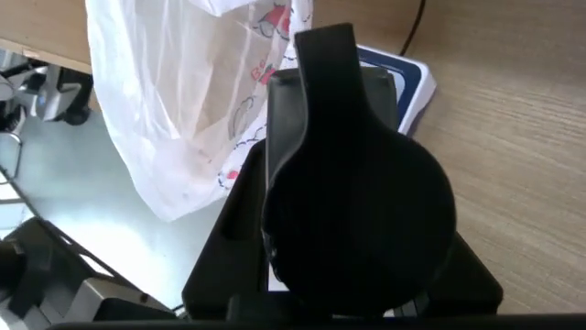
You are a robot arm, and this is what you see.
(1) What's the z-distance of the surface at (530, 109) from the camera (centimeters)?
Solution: Maybe 27.9 centimeters.
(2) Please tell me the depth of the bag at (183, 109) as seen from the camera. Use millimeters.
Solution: 440 millimeters or so.
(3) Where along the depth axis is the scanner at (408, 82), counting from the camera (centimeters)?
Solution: 27.1 centimeters or so.
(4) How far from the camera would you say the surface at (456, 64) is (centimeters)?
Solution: Roughly 31.1 centimeters from the viewpoint.
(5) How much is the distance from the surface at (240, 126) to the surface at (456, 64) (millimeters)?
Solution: Approximately 286 millimeters.
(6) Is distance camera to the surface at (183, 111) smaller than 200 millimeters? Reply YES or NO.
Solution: NO
